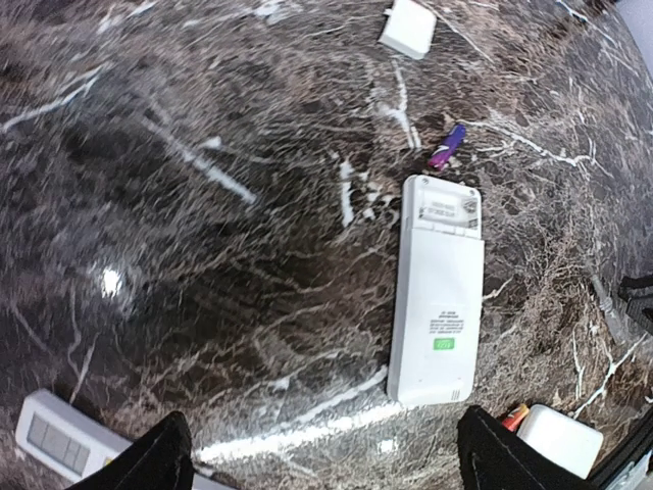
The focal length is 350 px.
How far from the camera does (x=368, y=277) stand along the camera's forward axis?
7.87 inches

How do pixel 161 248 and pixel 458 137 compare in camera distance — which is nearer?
pixel 161 248

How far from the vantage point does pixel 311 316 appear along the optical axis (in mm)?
189

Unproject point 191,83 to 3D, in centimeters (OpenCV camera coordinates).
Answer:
(-7.6, -9.8, 18.6)

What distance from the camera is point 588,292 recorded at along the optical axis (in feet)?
0.83

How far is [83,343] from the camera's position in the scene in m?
0.16

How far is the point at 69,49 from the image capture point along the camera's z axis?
167 mm

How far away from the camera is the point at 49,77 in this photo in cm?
16.3

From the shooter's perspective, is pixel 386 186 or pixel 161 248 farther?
pixel 386 186

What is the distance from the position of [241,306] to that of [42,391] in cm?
12.9

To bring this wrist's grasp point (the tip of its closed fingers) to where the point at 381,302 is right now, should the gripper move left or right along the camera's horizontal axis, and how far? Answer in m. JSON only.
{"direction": "right", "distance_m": 0.034}

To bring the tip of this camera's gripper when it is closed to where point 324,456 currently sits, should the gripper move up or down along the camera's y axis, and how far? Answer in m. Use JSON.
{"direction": "down", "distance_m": 0.070}

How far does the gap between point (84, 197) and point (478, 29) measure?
13.26 inches

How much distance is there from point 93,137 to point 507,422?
1.092 ft

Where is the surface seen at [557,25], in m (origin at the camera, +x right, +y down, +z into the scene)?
(0.296, -0.272, 0.300)

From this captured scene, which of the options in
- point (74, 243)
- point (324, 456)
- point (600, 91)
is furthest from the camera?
point (600, 91)

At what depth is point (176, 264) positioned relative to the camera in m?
0.17

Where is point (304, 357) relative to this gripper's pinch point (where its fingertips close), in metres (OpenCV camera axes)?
(-0.010, 0.007, 0.093)

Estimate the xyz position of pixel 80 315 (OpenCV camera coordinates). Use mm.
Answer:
(-129, 38, 158)

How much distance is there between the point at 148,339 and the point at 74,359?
48 millimetres

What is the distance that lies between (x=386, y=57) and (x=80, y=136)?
0.685ft

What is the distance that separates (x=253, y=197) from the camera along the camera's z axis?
0.619 ft

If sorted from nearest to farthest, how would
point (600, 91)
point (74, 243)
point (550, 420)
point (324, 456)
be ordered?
1. point (74, 243)
2. point (324, 456)
3. point (550, 420)
4. point (600, 91)

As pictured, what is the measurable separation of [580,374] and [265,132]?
32.7 centimetres

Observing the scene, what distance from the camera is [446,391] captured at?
186 millimetres

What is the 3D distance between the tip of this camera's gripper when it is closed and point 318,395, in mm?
97
